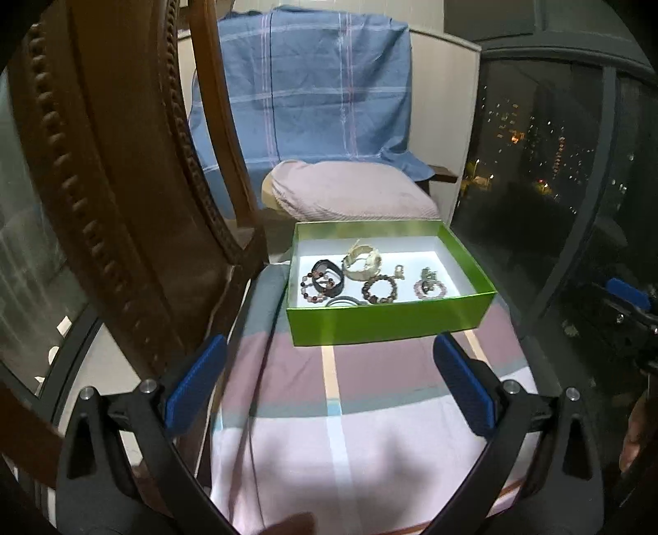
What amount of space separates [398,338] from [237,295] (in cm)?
21.1

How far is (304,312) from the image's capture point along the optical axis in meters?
0.273

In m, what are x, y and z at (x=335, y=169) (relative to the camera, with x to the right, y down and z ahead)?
(0.017, -0.251, 0.662)

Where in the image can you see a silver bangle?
(346, 300)

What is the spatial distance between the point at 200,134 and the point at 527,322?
1.437 meters

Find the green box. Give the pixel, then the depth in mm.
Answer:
(390, 321), 290 mm

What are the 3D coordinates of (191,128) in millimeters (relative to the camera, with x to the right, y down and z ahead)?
(-535, -514, 773)

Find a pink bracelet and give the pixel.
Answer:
[429, 288]

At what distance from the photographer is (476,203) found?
1.097 metres

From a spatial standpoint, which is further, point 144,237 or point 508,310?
point 508,310

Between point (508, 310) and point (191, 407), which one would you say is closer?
point (191, 407)

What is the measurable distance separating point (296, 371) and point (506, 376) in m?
0.279

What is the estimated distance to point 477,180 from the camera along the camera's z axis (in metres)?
1.060

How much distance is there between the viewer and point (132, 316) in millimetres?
122

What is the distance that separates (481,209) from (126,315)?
1314 mm

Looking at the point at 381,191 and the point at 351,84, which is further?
the point at 351,84

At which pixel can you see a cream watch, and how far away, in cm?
(362,263), 43.1 cm

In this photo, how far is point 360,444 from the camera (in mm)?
208

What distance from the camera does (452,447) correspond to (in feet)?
0.627

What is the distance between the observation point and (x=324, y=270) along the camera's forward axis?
404 mm

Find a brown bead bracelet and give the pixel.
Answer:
(378, 289)

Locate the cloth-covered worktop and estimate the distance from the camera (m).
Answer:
(349, 432), 0.219 m

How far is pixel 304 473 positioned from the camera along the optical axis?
0.180 m
